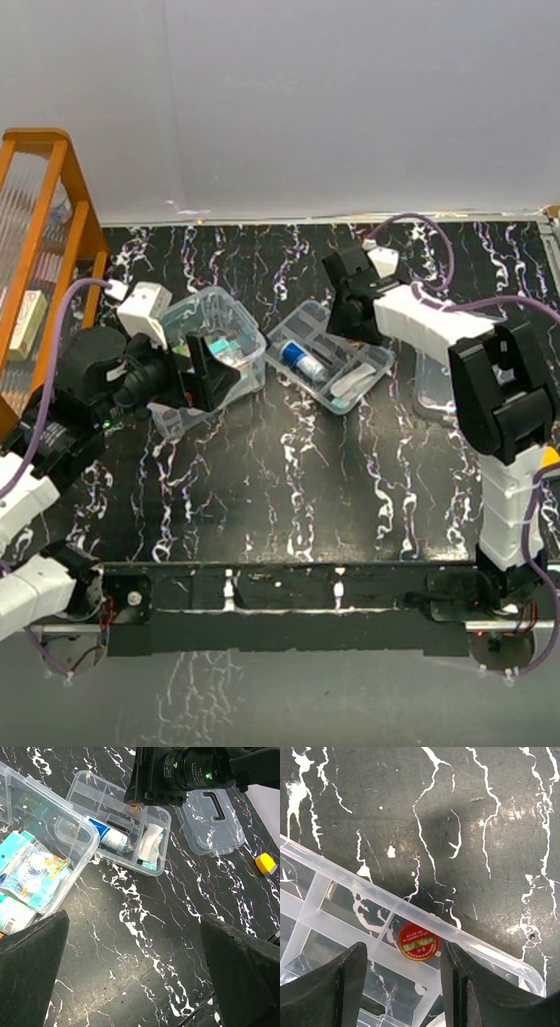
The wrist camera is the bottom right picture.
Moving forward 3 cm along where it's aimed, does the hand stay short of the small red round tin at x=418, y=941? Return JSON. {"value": false}
